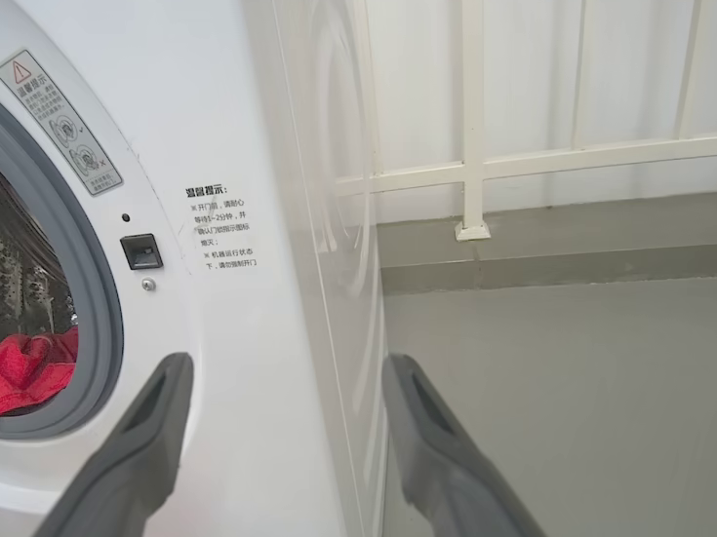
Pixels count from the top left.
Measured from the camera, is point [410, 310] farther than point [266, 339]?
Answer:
Yes
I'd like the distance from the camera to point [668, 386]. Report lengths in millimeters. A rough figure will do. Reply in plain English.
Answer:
Close to 750 mm.
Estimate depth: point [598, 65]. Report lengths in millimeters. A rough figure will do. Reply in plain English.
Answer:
It's about 934 mm away.
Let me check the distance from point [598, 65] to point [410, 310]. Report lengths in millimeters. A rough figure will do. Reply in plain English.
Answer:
Around 556 mm.
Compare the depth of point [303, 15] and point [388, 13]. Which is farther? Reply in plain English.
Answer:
That would be point [388, 13].
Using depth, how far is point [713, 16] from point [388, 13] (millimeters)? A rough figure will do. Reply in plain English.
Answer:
It's about 541 mm.
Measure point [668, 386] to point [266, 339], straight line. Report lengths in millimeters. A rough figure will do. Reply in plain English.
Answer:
Estimated: 713 mm.
